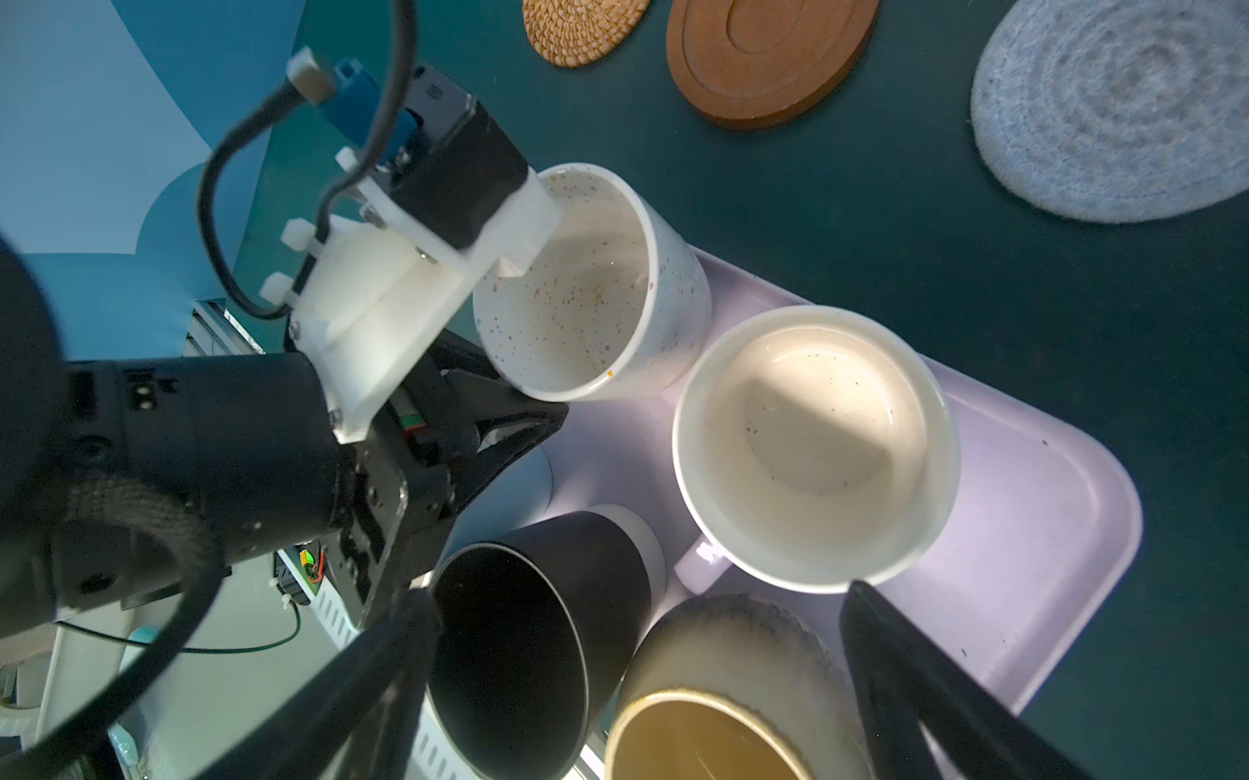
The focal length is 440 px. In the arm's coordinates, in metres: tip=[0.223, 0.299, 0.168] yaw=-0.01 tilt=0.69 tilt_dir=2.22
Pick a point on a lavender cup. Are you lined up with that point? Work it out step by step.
Lavender cup: at (818, 446)
Where the gripper would land if lowered vertically: (711, 522)
Gap right in the picture ≈ 0.033 m
Gap up in the picture ≈ 0.019 m
Picture right, in the arm's axes = (cos(yaw), sin(yaw)) = (cos(-0.01), sin(-0.01)) = (1.000, -0.010)
Picture up, in the arm's axes = (-sin(yaw), cos(yaw)) = (0.010, 1.000)
Move = gap right × picture right + gap up × picture up = 0.033 × (1.000, -0.010) + 0.019 × (0.010, 1.000) = (0.033, 0.019) m
New position = tip + move = (0.223, 0.299) + (0.033, 0.019) = (0.256, 0.318) m
Length of the move = √(0.033² + 0.019²) = 0.038 m
Lined up (within 0.02 m)? 0.038 ≥ 0.02, so no
